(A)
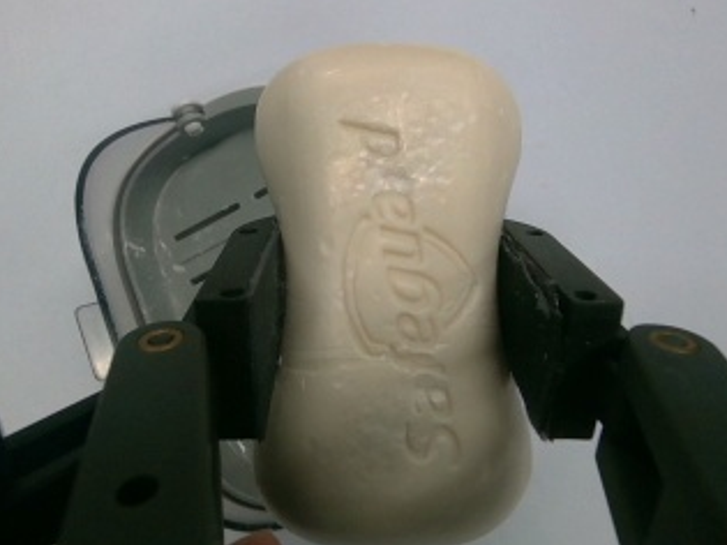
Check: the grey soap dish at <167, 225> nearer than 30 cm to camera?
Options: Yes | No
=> Yes
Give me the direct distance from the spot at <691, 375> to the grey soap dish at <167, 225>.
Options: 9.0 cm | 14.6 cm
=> 14.6 cm
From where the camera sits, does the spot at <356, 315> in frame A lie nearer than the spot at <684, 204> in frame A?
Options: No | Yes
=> Yes
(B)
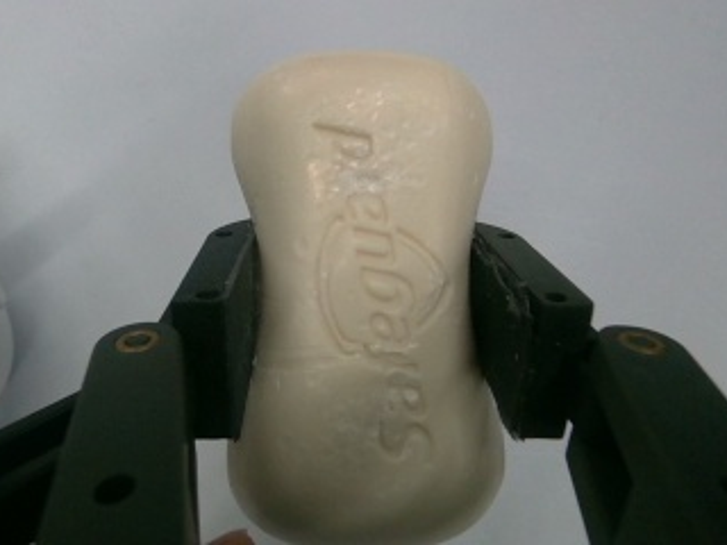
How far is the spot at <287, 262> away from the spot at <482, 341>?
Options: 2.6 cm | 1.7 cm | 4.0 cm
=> 4.0 cm
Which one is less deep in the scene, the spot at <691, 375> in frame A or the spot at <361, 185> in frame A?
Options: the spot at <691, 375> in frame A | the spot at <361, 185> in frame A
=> the spot at <691, 375> in frame A
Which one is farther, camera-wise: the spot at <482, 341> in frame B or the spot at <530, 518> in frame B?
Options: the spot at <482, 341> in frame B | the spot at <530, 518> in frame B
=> the spot at <530, 518> in frame B
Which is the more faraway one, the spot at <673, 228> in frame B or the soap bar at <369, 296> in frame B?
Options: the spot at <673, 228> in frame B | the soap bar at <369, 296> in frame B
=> the spot at <673, 228> in frame B
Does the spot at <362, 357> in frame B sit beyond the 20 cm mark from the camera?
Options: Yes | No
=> No
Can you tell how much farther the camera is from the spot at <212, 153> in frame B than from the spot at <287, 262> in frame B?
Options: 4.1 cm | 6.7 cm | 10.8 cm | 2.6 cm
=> 10.8 cm
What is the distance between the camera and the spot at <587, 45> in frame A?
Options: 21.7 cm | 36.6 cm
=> 21.7 cm
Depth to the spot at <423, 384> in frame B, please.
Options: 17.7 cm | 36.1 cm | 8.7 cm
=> 8.7 cm
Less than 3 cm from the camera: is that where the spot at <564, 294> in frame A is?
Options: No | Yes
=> No
